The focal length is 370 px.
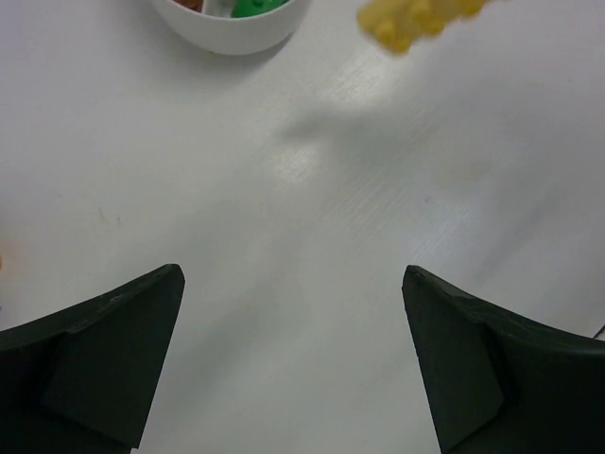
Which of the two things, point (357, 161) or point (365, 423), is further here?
point (365, 423)

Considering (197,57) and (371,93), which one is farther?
(371,93)

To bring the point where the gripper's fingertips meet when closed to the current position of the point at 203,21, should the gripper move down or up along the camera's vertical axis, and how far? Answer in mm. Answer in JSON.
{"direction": "up", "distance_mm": 163}

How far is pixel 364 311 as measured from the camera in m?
0.382

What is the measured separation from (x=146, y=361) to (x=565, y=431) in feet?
0.363

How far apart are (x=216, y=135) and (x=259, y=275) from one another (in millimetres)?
139

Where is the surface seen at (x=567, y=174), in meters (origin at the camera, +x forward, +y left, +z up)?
(0.400, -0.288, 0.063)

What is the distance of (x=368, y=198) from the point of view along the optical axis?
0.371 metres

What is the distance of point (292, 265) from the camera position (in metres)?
0.367

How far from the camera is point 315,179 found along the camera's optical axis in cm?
36.2

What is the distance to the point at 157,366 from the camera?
0.127 metres

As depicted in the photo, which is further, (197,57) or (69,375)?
(197,57)

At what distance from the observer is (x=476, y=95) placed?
37.7cm

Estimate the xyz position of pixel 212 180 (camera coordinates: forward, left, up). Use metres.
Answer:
(0.349, 0.088, 0.049)

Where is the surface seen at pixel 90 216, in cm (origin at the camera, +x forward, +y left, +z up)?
(33.7, 19.7, 1.5)

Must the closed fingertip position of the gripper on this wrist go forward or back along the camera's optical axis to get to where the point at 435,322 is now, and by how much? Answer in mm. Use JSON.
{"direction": "back", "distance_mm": 36}

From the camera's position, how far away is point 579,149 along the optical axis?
399mm

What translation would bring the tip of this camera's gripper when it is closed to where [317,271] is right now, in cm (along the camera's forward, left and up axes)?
(22.2, -1.8, -2.4)

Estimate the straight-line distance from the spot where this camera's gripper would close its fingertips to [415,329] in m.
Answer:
0.052

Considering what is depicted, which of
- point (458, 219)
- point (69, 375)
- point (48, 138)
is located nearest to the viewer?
point (69, 375)

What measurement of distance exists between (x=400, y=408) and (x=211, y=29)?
401mm

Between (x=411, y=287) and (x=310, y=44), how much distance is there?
11.46 inches

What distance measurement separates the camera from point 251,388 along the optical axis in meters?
0.373

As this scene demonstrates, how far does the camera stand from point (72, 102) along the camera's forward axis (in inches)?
12.83

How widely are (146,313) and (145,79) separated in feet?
0.939

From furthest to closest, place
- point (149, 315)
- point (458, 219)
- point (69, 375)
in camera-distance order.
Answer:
1. point (458, 219)
2. point (149, 315)
3. point (69, 375)

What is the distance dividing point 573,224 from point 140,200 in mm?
457
